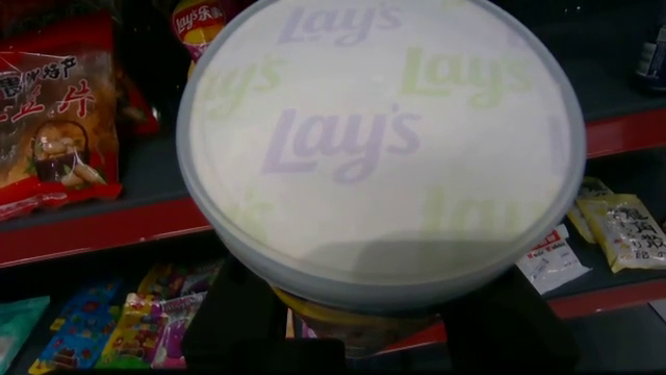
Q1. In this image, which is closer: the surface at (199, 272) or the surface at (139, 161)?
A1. surface at (139, 161)

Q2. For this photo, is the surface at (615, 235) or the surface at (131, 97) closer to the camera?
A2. surface at (131, 97)

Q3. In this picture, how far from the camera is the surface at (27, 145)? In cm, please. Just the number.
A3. 40.1

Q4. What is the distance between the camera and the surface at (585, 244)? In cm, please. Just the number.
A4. 71.2

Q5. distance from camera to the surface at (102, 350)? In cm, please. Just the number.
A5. 69.3

